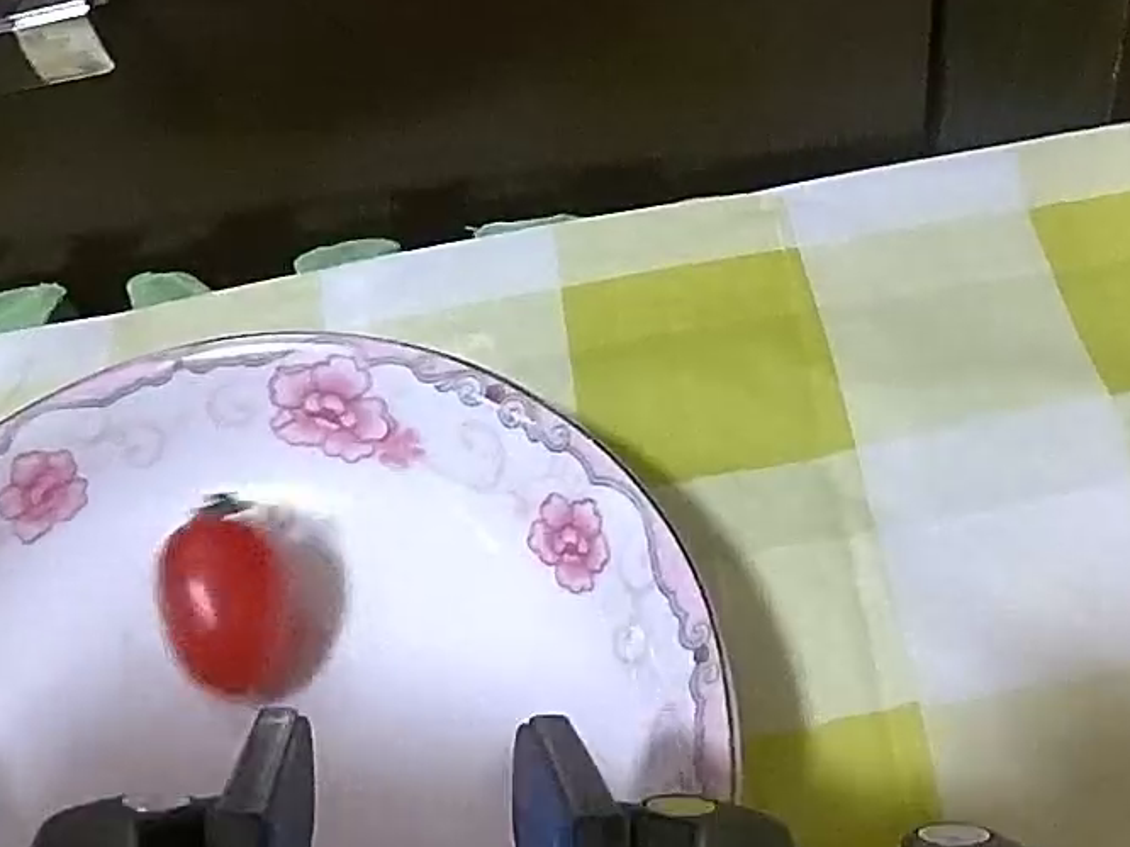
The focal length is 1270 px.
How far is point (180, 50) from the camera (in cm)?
27.6
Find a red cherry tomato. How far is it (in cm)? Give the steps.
Position in the image: (219, 571)
Endpoints: (223, 511), (223, 693)
Size in pixels = 693 - 511 = 182 px
Real size ≈ 3.4 cm
Distance = focal length * real size / size in pixels = 1270 * 3.4 / 182 = 23.7 cm
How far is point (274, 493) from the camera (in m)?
0.260
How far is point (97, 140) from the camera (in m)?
0.296
